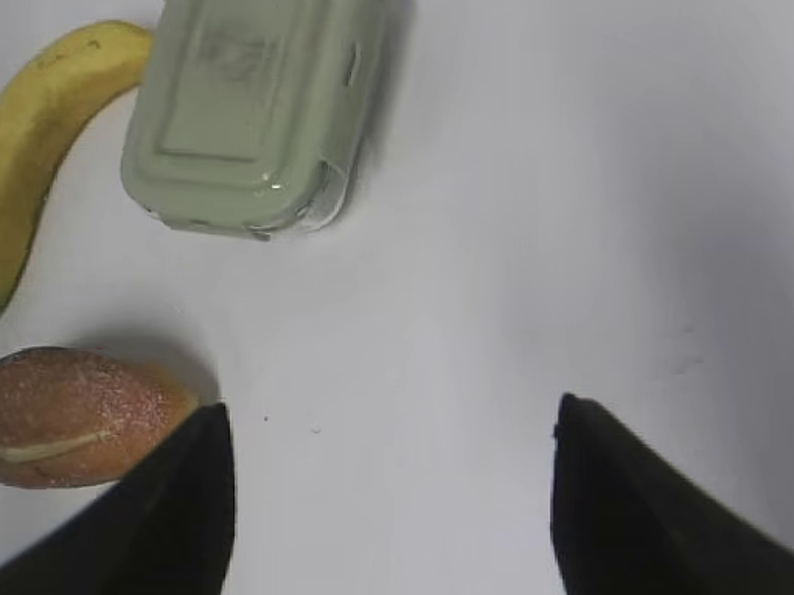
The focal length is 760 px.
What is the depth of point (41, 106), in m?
0.408
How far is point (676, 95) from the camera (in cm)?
30.9
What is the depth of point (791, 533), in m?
0.261
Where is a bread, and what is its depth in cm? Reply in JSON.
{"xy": [70, 415], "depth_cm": 32.0}
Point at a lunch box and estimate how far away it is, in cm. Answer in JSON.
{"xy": [257, 83], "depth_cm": 31.6}
